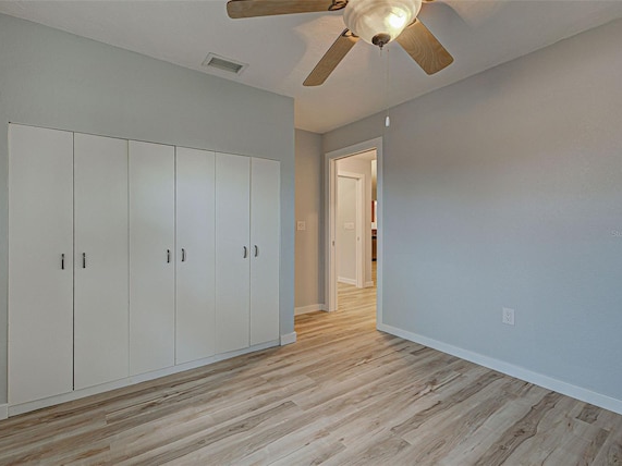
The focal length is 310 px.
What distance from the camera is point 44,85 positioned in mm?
2005

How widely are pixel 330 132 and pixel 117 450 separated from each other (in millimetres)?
3961

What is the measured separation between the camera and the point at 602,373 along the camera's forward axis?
2113 mm

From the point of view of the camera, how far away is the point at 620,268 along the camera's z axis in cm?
204

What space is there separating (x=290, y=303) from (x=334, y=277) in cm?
134

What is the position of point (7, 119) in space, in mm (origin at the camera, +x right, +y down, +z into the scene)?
(-1938, -725, 1893)

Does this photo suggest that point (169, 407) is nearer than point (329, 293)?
Yes

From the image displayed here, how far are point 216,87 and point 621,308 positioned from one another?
3.44 metres

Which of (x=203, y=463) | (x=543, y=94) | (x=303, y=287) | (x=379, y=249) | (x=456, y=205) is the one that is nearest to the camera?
(x=203, y=463)

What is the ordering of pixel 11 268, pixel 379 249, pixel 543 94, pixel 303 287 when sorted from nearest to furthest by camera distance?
pixel 11 268 → pixel 543 94 → pixel 379 249 → pixel 303 287

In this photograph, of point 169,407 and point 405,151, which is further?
point 405,151

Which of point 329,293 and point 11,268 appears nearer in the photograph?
point 11,268

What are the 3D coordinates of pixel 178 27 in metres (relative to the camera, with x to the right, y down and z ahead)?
(-0.91, -1.40, 2.07)

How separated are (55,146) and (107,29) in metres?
0.88

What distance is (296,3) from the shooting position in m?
1.37

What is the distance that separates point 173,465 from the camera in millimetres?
1529

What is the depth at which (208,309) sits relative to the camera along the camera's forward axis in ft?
8.78

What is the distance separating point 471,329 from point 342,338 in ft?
4.12

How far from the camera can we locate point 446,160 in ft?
9.80

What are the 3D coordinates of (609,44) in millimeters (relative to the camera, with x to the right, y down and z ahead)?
(1950, -1237, 2068)

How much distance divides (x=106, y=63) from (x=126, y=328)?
1986 millimetres

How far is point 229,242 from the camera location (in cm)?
279

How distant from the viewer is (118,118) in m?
2.27
